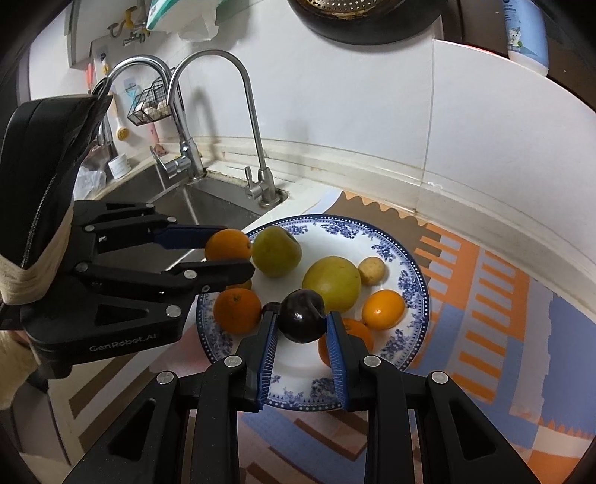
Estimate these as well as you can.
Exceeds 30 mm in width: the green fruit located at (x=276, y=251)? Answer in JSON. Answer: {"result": true}
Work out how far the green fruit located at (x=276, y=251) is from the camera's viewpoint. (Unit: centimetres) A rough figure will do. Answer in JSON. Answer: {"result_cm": 21}
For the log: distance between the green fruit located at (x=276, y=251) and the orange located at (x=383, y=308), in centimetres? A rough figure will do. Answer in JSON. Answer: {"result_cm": 11}
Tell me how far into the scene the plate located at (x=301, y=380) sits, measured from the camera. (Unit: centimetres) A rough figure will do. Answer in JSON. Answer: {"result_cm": 15}
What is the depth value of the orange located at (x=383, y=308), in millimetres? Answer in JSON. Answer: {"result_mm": 168}
